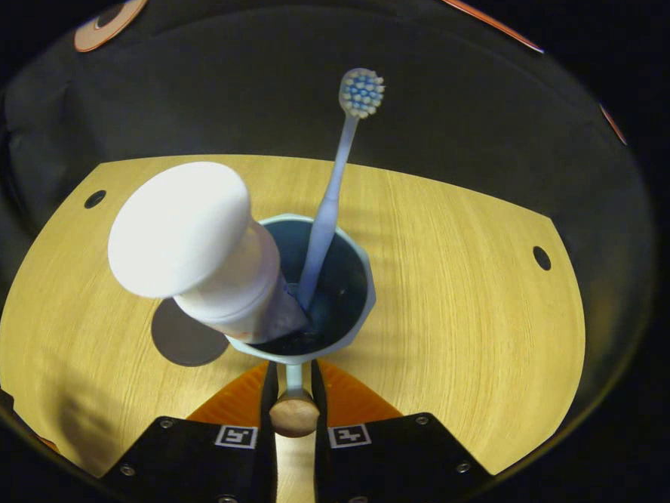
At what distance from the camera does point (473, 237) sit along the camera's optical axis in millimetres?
279

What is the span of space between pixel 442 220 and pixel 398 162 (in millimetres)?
120

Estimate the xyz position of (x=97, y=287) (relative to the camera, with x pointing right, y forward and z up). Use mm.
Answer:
(-246, 159, -42)

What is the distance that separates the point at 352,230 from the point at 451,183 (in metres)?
0.23

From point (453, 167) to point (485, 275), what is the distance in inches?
7.44

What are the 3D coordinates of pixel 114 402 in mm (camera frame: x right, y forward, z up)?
(-179, 97, -150)

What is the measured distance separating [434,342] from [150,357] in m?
0.25

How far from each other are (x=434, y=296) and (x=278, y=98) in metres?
0.32

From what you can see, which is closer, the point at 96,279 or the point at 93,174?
the point at 96,279

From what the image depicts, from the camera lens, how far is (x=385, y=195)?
301 mm

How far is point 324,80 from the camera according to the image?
219mm

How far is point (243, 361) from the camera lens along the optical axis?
16.0cm

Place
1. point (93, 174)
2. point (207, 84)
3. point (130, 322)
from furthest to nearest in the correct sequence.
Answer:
1. point (93, 174)
2. point (207, 84)
3. point (130, 322)

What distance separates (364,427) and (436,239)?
24.5 cm

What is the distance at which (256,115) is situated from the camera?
27.4cm

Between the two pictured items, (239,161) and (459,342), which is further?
(239,161)

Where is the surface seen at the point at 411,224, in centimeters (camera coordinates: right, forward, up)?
(9.1, 27.4, 3.5)

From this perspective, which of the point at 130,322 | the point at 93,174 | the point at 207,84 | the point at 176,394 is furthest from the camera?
the point at 93,174

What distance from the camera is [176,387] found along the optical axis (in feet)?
0.43

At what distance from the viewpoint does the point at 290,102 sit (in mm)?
253

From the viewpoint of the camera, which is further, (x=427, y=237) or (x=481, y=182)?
(x=481, y=182)

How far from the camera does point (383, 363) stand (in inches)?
6.79

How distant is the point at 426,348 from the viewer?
18.5cm
